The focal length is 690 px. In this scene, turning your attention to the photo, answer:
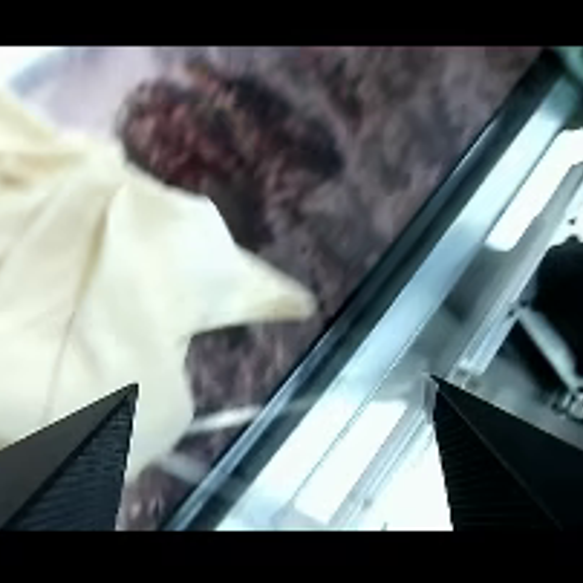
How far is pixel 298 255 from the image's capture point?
0.591 m

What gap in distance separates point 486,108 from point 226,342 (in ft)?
1.318

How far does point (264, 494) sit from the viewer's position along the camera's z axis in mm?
536

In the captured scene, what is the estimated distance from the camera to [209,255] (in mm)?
524

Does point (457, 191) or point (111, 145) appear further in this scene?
point (457, 191)

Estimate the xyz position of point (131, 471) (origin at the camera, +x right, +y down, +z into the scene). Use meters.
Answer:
(-0.115, 0.130, 0.494)

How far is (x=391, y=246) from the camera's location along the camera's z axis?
654mm

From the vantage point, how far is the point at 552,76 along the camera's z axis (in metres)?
0.791

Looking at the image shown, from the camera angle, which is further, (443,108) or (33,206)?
(443,108)

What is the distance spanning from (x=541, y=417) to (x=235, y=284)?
1.242 ft

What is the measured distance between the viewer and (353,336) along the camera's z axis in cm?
61.1

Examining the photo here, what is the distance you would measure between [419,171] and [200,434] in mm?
336

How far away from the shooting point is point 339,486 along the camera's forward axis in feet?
1.900

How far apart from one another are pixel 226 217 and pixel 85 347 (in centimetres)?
15.9

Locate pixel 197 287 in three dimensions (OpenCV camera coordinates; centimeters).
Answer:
(-7.0, -0.3, 51.3)

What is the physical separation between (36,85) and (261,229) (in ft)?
0.661

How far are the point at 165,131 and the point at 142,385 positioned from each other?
0.644 ft

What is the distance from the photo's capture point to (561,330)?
0.714 m

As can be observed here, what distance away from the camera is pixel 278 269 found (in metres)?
0.578

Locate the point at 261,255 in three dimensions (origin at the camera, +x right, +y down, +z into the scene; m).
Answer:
(-0.025, -0.030, 0.569)

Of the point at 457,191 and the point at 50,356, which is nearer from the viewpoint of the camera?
the point at 50,356
